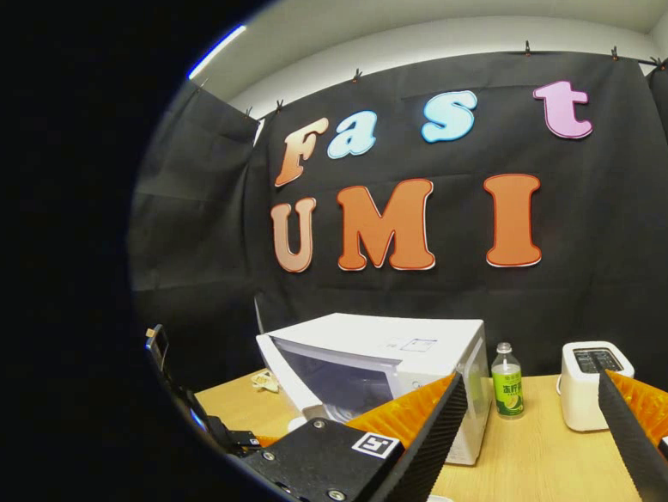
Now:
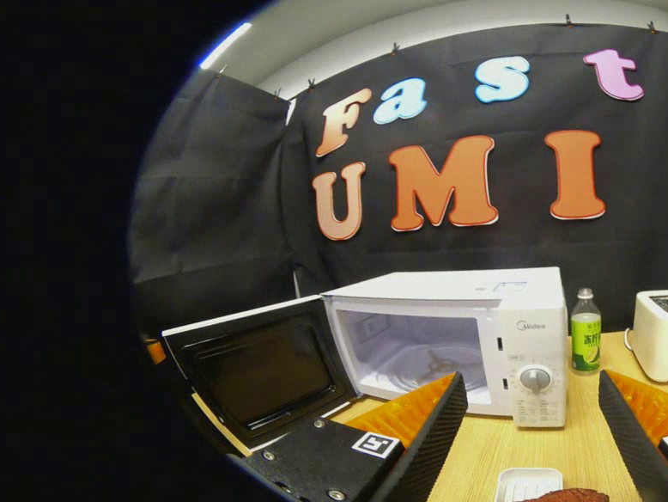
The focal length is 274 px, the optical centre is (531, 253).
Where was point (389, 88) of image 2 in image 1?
[344, 119]
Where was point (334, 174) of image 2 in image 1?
[289, 206]
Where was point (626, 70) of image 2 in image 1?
[576, 105]
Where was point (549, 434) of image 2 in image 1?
[458, 469]
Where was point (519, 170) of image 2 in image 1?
[457, 215]
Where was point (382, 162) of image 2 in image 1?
[331, 199]
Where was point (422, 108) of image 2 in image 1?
[371, 145]
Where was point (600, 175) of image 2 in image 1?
[537, 221]
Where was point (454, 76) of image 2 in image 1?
[404, 111]
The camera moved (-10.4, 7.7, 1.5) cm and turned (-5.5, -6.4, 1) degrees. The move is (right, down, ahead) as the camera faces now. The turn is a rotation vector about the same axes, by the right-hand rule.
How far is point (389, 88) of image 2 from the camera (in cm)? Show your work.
In image 1: (344, 119)
Lens distortion: too large to triangulate
Depth ~ 78.7 cm
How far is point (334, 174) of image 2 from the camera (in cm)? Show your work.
In image 1: (289, 206)
Lens distortion: too large to triangulate
Depth ~ 80.7 cm
